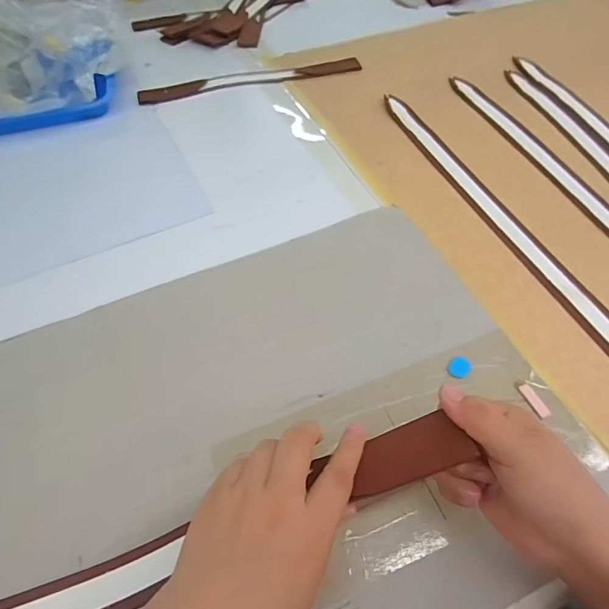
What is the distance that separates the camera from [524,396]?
362 mm

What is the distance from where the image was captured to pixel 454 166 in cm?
53.9

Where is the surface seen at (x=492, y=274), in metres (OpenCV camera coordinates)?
(0.194, -0.030, 0.440)

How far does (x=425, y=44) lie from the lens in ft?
2.388

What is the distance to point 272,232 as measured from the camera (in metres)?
0.495

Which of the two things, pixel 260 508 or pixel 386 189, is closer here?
pixel 260 508

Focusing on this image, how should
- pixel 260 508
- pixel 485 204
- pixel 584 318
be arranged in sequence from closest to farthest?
1. pixel 260 508
2. pixel 584 318
3. pixel 485 204

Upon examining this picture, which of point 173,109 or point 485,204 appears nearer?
point 485,204

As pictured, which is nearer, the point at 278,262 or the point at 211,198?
the point at 278,262

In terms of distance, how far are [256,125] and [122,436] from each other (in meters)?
0.454

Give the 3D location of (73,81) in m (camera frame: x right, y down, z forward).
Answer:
(-0.362, -0.349, 0.672)

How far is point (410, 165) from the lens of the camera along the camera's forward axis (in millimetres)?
547

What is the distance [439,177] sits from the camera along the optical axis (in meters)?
0.532

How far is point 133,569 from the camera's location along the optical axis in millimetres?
297

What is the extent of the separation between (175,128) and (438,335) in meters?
0.466

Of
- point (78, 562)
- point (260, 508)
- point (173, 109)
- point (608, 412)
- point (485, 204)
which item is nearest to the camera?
point (260, 508)

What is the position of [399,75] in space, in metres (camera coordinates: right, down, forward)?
(0.151, -0.362, 0.679)

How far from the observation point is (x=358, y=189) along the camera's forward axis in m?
0.519

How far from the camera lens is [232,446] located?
0.347 meters

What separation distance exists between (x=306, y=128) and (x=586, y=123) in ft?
1.256

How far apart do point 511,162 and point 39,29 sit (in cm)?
74.9

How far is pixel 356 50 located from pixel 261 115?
0.243 meters
